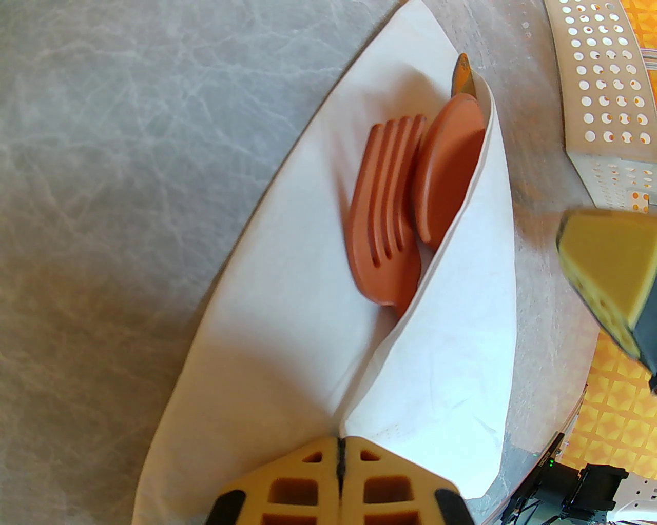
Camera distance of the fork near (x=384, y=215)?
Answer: 8.3 centimetres.
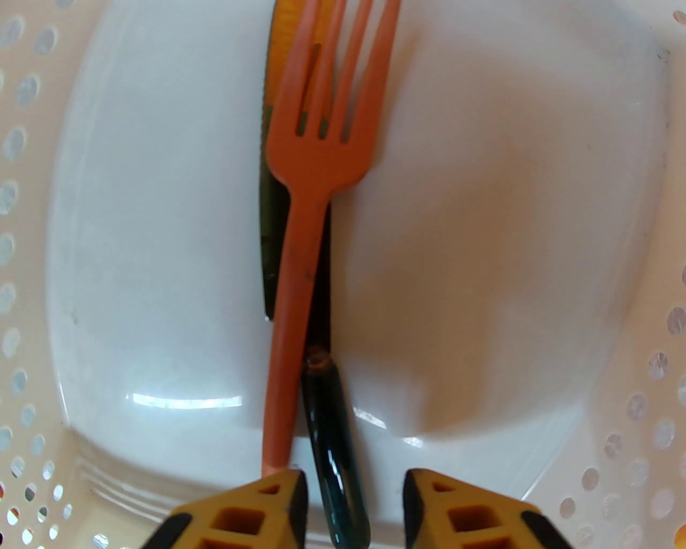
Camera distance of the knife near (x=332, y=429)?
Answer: 9.0 centimetres.
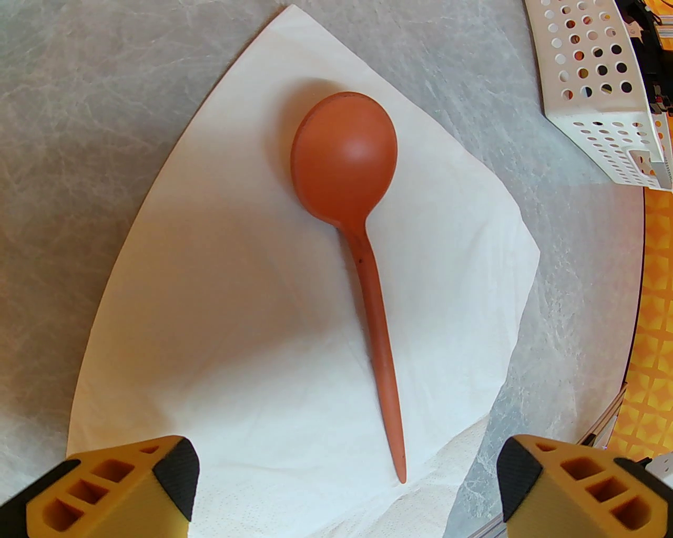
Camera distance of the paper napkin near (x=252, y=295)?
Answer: 11.0 centimetres.
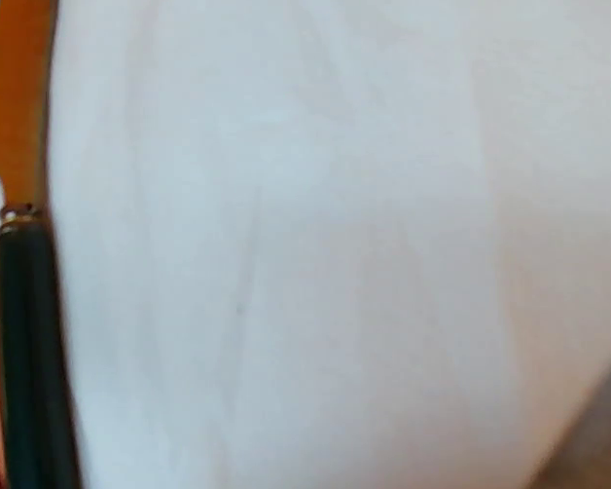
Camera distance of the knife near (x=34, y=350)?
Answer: 10.0 centimetres.
